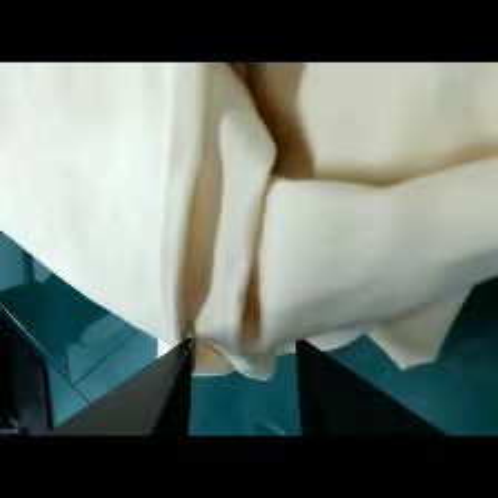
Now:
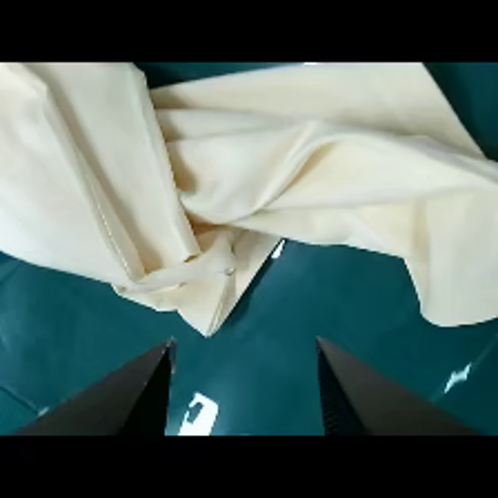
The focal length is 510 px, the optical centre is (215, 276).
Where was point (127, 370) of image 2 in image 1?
on the gripper
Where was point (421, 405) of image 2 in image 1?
on the gripper
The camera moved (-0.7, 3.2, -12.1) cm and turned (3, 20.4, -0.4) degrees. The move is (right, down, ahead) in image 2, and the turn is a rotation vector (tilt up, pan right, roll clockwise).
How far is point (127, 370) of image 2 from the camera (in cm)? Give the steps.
In image 1: it moves with the camera, so can't triangulate
Depth by eye ≈ 13.9 cm
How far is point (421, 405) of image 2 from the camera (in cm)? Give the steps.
In image 1: it moves with the camera, so can't triangulate
Depth by eye ≈ 11.9 cm
